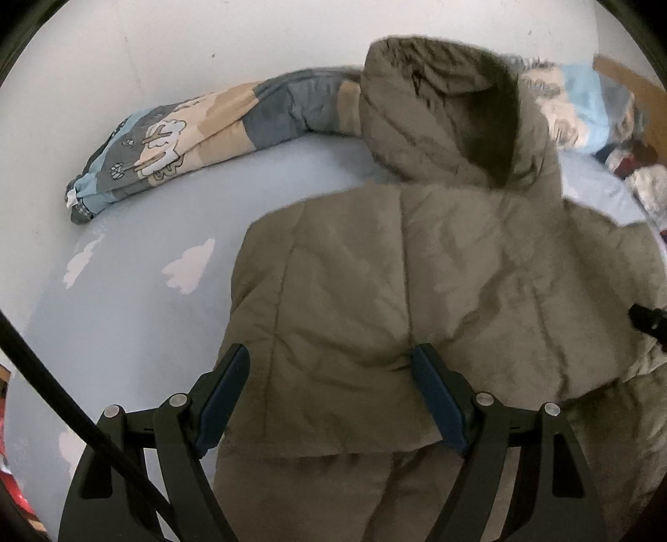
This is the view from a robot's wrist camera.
Need depth of the spot at column 353, row 427 from the camera.
Answer: The camera sees the spot at column 353, row 427 at a depth of 9.8cm.
what depth is the spot at column 332, row 356 at
Answer: The spot at column 332, row 356 is at a depth of 11.9cm.
Is distance camera to the spot at column 444, row 387 smaller than 4cm? Reply YES or NO.
Answer: NO
